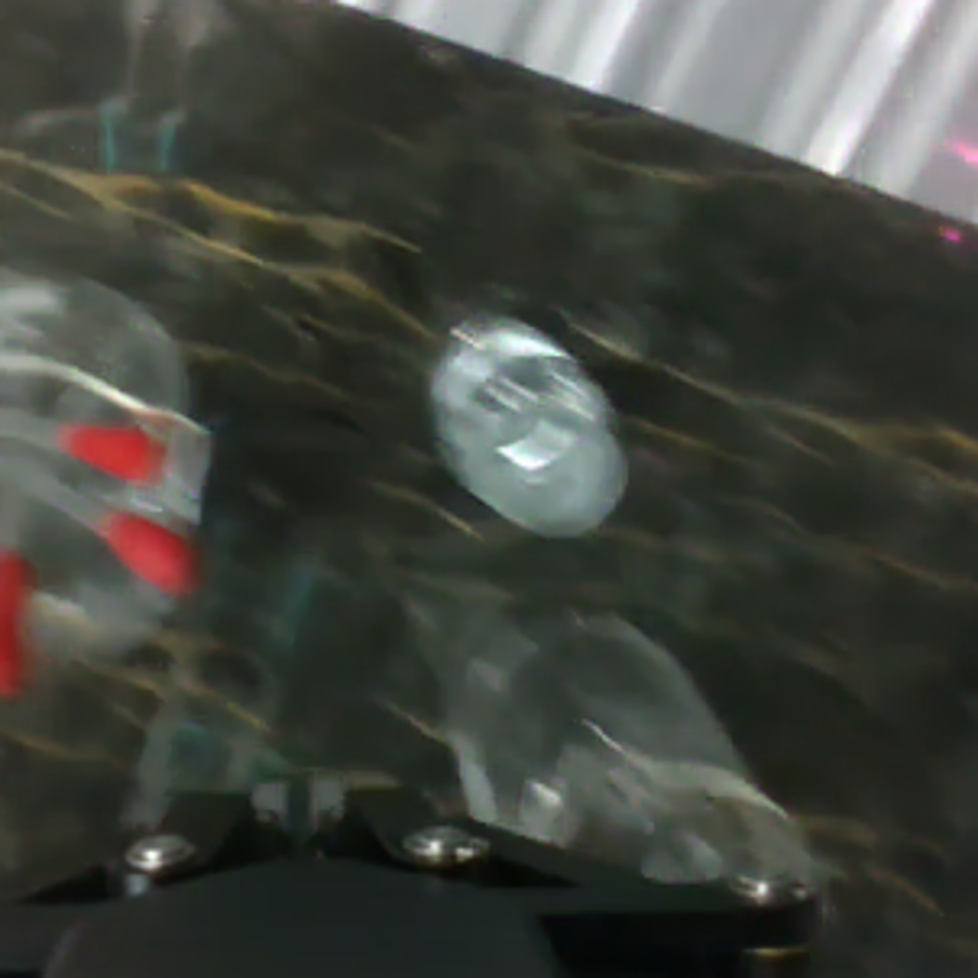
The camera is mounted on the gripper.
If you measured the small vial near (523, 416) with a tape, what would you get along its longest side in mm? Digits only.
80
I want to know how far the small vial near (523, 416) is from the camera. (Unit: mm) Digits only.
477
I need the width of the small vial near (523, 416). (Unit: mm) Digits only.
53
